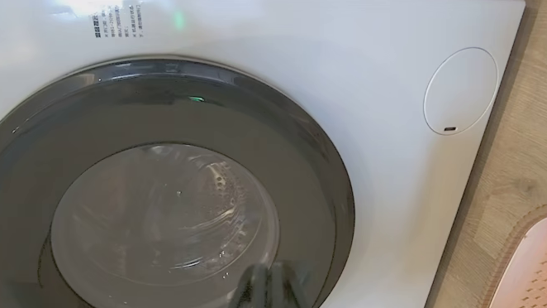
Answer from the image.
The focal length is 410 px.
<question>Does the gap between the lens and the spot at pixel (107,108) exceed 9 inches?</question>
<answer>Yes.</answer>
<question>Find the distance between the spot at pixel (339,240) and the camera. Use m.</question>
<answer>0.559 meters.</answer>
